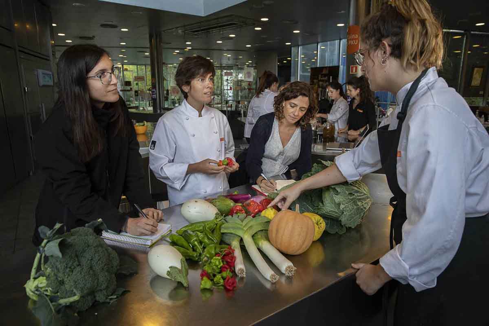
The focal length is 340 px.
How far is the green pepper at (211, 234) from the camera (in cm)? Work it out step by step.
Opposite edges: (203, 229), (219, 241)
True span ≈ 8.5 cm
Apparent span = √((219 - 203)² + (241 - 229)²) = 20 px
Distance from the camera = focal length × true span / apparent span = 340 × 8.5 / 20 = 144.5 cm
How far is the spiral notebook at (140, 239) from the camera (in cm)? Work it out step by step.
Opposite edges: (101, 237), (171, 228)
True span ≈ 32.0 cm
Apparent span = √((171 - 101)² + (237 - 228)²) = 71 px
Distance from the camera = focal length × true span / apparent span = 340 × 32.0 / 71 = 153.2 cm
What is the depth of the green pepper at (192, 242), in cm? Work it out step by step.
Opposite edges: (183, 230), (202, 252)
True span ≈ 11.6 cm
Apparent span = √((202 - 183)² + (252 - 230)²) = 29 px
Distance from the camera = focal length × true span / apparent span = 340 × 11.6 / 29 = 136.0 cm
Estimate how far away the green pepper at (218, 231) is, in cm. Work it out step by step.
Opposite edges: (219, 221), (217, 243)
True span ≈ 9.7 cm
Apparent span = √((219 - 217)² + (243 - 221)²) = 22 px
Distance from the camera = focal length × true span / apparent span = 340 × 9.7 / 22 = 149.9 cm
